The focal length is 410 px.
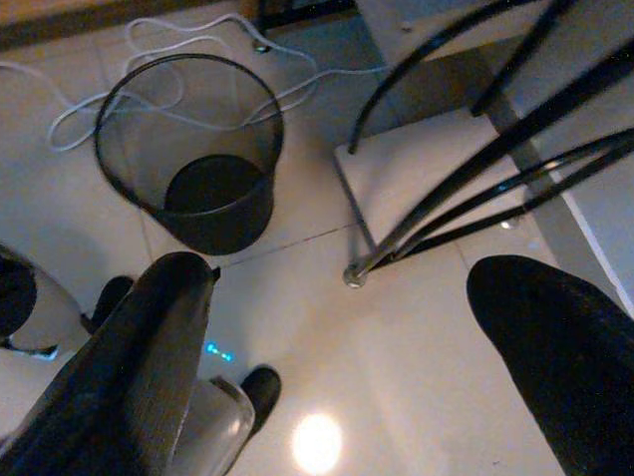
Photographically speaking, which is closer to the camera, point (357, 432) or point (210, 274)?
point (210, 274)

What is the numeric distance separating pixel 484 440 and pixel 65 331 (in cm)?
62.7

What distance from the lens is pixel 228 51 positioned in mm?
815

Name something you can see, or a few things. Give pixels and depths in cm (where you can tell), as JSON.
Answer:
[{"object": "loose white cable", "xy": [160, 51]}, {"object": "round black wire-mesh wastebasket", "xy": [190, 158]}, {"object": "pale glossy tile floor", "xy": [416, 326], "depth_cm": 69.0}]

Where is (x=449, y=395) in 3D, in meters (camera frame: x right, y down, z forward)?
(0.217, 0.259, 0.664)

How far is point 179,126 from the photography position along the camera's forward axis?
70.9 cm

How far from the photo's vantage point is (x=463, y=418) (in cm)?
65.6

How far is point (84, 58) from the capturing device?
78.8cm

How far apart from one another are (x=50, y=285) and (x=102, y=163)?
0.562 feet

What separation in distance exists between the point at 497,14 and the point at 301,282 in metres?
0.485

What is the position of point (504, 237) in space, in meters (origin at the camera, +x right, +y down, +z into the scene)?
(0.338, -0.002, 0.725)

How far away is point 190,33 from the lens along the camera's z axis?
2.694 feet

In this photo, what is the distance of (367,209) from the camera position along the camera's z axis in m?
0.700

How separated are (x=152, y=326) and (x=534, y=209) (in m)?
0.774

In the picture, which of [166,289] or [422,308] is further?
[422,308]

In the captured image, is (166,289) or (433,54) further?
(433,54)

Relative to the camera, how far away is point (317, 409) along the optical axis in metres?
0.645

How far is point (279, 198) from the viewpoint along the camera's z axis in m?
0.742
